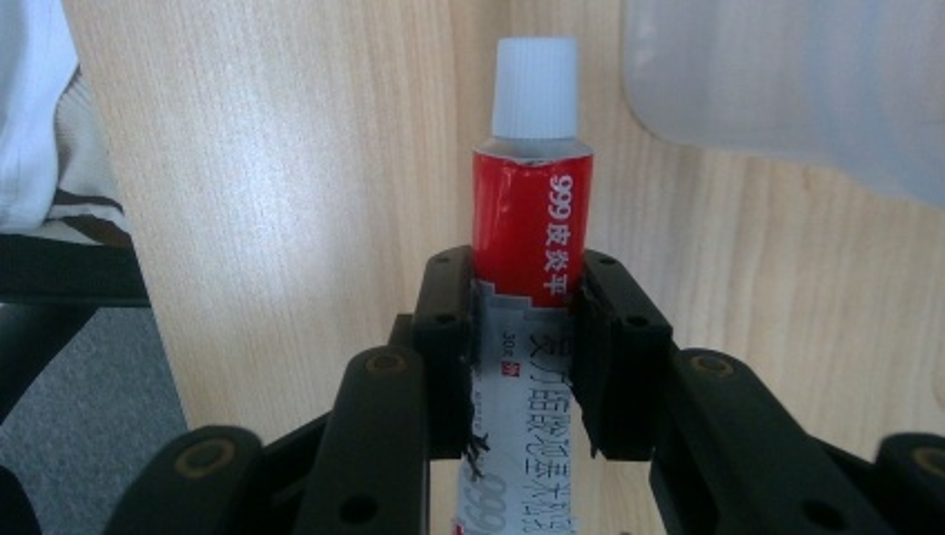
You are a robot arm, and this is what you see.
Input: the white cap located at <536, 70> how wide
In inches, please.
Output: 0.6 inches
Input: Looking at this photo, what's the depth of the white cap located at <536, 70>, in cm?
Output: 8.2 centimeters
